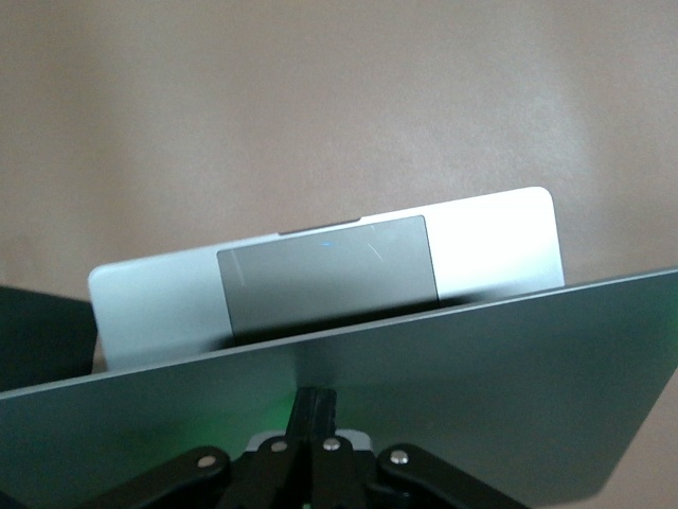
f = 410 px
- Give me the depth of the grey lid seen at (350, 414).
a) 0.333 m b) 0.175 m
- b)
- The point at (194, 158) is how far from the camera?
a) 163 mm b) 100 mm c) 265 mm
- c)
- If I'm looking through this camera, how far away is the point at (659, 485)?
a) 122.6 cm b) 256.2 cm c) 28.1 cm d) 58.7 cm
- c)
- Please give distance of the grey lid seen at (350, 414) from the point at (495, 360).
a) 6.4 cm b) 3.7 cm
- a)
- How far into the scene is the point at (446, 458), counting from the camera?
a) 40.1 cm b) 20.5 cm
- b)
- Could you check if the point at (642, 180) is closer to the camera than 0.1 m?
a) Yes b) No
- b)
